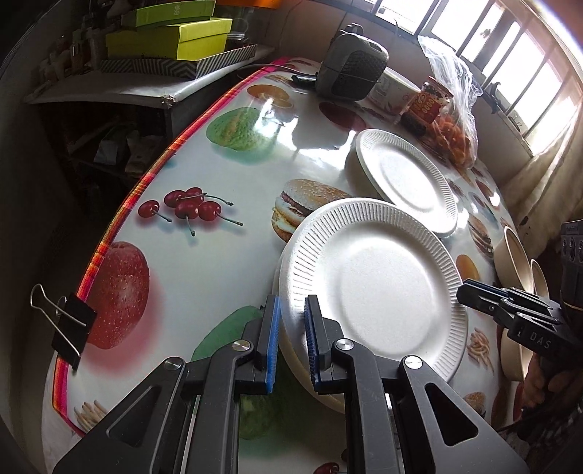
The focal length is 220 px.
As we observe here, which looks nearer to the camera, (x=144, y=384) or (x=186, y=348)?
(x=144, y=384)

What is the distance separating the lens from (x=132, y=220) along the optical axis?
0.144 meters

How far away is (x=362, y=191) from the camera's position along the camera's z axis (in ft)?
0.741

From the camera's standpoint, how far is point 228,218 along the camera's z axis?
0.551 ft

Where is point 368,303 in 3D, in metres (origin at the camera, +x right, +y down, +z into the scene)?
(0.057, 0.042, 0.151)

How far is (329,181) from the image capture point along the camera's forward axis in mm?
219

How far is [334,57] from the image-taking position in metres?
0.250

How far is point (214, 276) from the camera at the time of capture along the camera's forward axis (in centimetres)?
14.5

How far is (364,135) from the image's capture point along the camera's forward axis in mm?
252

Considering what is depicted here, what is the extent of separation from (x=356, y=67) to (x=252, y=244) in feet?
1.078

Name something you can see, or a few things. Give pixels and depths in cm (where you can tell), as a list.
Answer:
- fruit-print table (218,263): 15.0 cm
- black binder clip (69,324)
- white paper plate (375,287): 15.9 cm

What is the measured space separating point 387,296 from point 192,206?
0.167 metres

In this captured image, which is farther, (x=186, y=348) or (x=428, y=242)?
(x=428, y=242)

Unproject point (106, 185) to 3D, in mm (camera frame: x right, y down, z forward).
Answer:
(-673, -217, 600)

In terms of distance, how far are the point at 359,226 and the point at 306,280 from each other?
0.221 feet

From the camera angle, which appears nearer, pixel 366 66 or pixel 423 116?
pixel 366 66

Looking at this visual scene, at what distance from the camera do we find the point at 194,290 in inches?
5.39

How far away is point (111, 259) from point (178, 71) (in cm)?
34.1
